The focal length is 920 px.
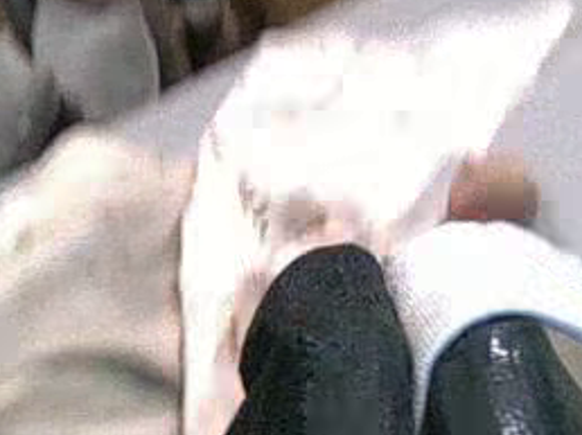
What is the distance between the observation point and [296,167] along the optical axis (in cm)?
58.8

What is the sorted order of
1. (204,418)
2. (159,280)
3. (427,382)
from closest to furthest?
(427,382) → (204,418) → (159,280)

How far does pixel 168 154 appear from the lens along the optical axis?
0.743 meters

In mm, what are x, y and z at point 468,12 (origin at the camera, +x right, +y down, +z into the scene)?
(155, -180, 801)

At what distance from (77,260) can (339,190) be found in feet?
0.469

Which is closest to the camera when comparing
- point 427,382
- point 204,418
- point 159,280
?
point 427,382

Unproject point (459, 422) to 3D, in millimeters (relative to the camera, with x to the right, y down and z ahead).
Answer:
(12, 15, 67)

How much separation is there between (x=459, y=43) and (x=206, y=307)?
398 millimetres

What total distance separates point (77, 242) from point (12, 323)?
76 millimetres

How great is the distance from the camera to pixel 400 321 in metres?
0.082

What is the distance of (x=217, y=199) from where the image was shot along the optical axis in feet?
1.844

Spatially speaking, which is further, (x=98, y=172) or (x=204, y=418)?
(x=98, y=172)

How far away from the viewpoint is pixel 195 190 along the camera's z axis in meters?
0.590

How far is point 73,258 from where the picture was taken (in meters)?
0.466

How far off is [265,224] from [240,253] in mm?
27

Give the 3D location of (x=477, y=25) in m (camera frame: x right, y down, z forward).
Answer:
(0.153, -0.157, 0.749)

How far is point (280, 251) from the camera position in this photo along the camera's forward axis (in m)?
0.477

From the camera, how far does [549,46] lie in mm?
686

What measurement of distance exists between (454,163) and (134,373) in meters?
0.222

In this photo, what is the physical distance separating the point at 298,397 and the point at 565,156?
20.59 inches

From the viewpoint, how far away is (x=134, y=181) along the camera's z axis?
0.583 meters

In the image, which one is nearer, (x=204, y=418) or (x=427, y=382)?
(x=427, y=382)

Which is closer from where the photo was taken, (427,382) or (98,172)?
(427,382)
